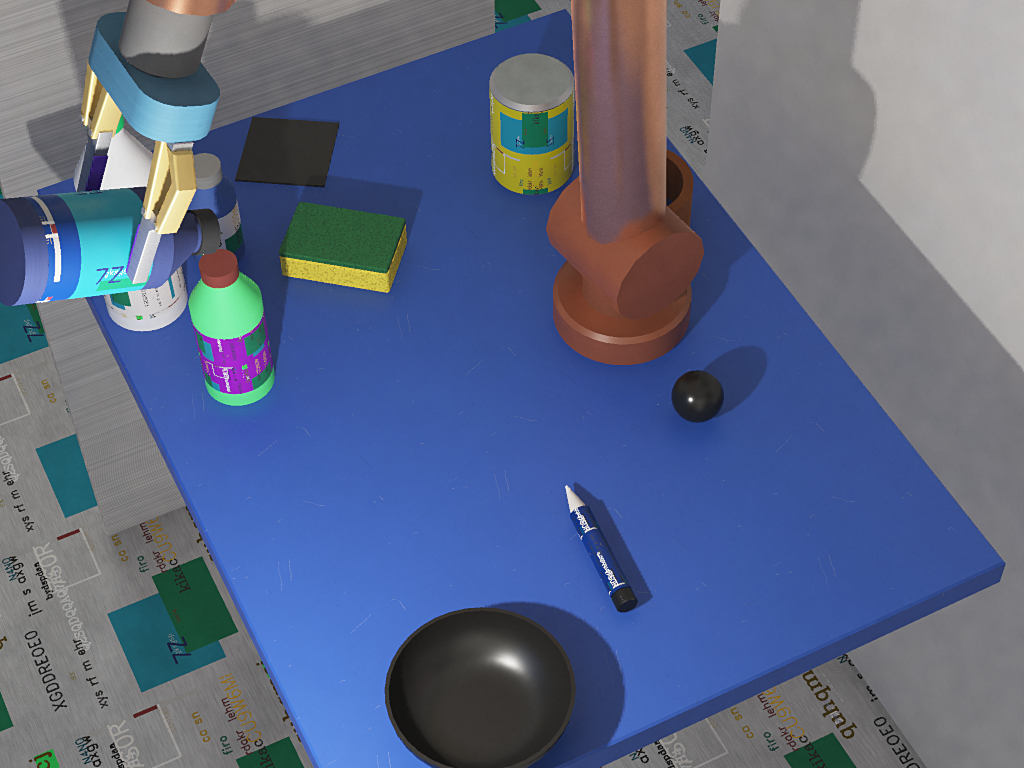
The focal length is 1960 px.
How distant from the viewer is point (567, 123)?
5.622 feet

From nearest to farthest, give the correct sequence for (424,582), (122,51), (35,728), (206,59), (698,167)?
(122,51), (424,582), (206,59), (35,728), (698,167)

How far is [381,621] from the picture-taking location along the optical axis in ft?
4.873

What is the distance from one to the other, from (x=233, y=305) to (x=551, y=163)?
348 millimetres

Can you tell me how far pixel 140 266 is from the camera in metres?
1.212

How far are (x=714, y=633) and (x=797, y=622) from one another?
6.4 centimetres

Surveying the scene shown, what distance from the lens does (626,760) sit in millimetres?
2285

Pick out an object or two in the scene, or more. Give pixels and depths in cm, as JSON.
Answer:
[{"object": "can", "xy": [532, 123], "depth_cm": 169.1}, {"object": "bottle", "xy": [231, 331], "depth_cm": 154.6}]

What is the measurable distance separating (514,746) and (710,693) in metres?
0.151

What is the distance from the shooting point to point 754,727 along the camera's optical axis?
231.0cm

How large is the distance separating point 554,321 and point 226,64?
1.850 feet

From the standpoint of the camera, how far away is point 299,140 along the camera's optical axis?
181.0 centimetres

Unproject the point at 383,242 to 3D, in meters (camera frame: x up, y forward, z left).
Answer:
(0.122, 1.688, 0.111)

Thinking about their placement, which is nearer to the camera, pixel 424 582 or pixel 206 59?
pixel 424 582

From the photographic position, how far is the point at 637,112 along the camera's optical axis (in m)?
1.438

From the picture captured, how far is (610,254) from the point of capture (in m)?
1.556

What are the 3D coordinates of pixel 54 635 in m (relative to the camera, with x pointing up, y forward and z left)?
(-0.308, 2.402, 0.561)

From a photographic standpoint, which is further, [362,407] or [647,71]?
[362,407]
